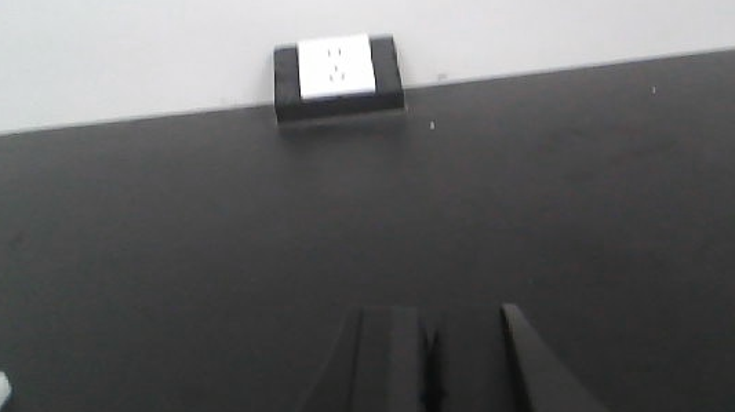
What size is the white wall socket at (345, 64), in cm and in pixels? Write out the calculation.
Actual size ≈ 8.2 cm
Edges: (299, 70), (371, 62)
Size in pixels = √((371 - 299)² + (70 - 62)²) = 72 px
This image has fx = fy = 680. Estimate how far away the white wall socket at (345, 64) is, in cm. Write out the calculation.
Distance from the camera = focal length · actual size / size in pixels = 680 · 8.2 / 72 = 77.4 cm
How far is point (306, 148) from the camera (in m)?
0.641
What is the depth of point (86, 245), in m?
0.510
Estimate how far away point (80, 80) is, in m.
0.826
